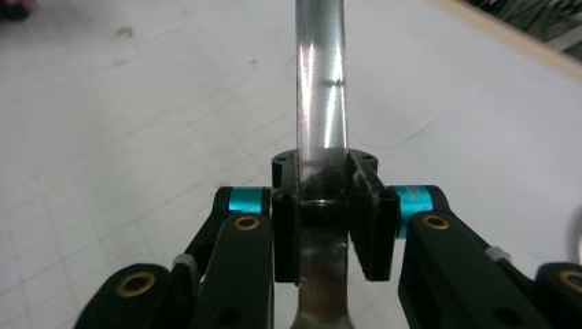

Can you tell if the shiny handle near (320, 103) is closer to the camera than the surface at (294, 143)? Yes
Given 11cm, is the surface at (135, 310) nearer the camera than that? Yes
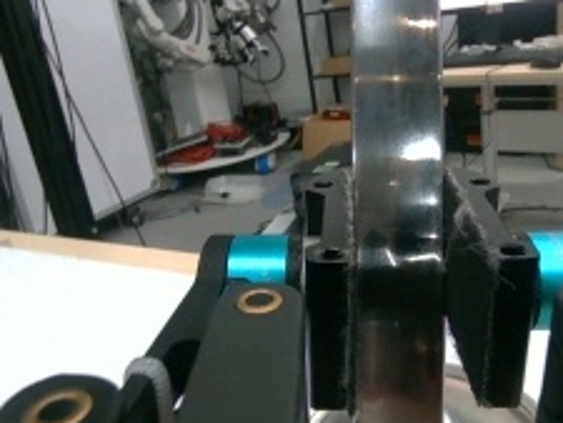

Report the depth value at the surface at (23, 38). About 141.9cm
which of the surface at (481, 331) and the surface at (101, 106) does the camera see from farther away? The surface at (101, 106)
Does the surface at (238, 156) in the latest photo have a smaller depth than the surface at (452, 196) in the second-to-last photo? No
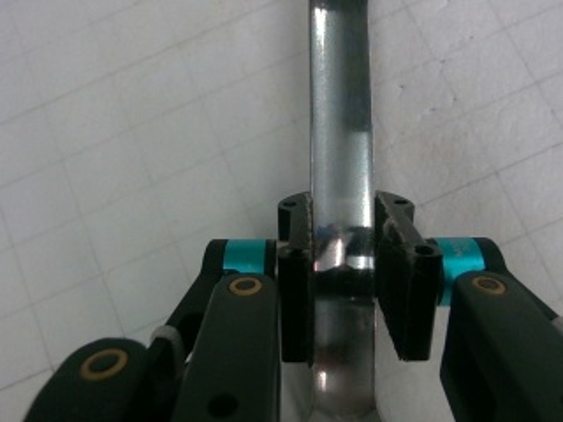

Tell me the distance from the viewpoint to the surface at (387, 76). About 11.5cm
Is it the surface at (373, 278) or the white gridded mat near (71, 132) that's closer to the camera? The surface at (373, 278)
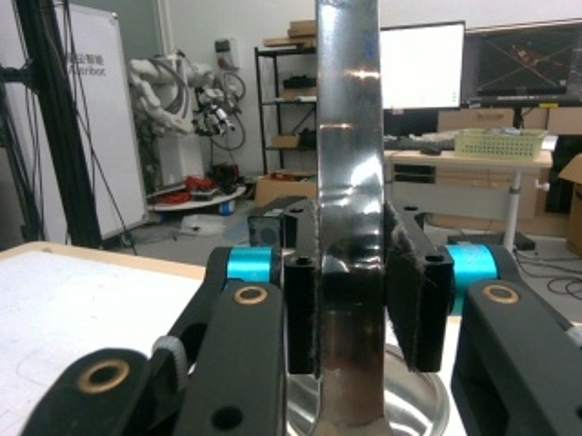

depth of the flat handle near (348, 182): About 9.3cm
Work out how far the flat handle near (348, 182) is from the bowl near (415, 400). About 28.3cm
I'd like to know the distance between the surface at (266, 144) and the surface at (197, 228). About 113.6cm
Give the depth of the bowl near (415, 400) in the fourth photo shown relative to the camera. About 31.3cm
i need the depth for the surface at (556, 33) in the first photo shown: About 144.8cm
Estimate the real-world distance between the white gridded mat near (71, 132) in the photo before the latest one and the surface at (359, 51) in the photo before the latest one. About 9.4cm
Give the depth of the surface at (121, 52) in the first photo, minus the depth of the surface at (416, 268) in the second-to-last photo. 24.2cm
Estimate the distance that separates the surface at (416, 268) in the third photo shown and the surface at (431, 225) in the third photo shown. About 4.1cm
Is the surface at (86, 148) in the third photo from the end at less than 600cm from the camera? Yes
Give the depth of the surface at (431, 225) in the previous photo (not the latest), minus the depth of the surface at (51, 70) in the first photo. -18.8cm
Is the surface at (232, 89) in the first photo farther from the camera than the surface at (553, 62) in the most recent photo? No
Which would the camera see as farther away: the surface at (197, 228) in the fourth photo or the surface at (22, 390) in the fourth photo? The surface at (197, 228) in the fourth photo
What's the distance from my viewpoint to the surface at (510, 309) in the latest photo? About 6.2cm
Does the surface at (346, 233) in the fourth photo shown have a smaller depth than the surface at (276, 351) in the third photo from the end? No
